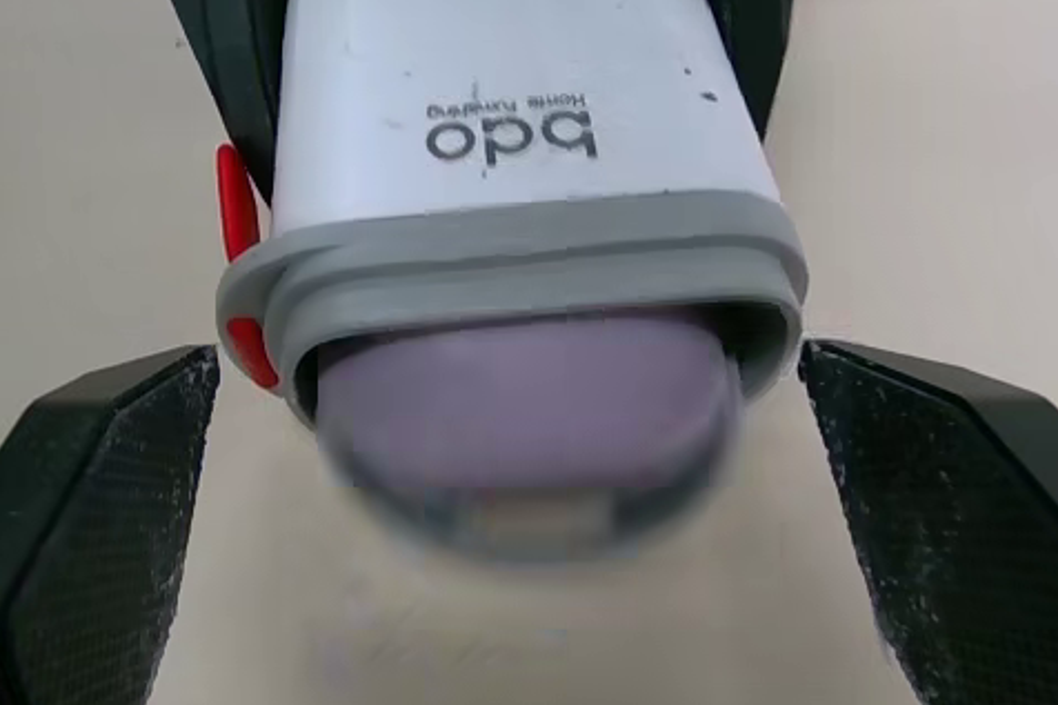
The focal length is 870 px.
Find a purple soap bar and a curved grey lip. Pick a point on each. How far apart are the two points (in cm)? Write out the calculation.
Purple soap bar: pixel (581, 403), depth ~ 8.9 cm
Curved grey lip: pixel (323, 285), depth ~ 9.7 cm
Gap in the image plane ~ 3.0 cm
Depth gap = 9.7 - 8.9 = 0.8 cm
Total distance = sqrt(gap in the image plane**2 + depth gap**2) = sqrt(3.0**2 + 0.8**2) = 3.1 cm
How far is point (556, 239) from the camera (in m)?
0.096
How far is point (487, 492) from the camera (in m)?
0.088
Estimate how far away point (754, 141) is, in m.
0.109
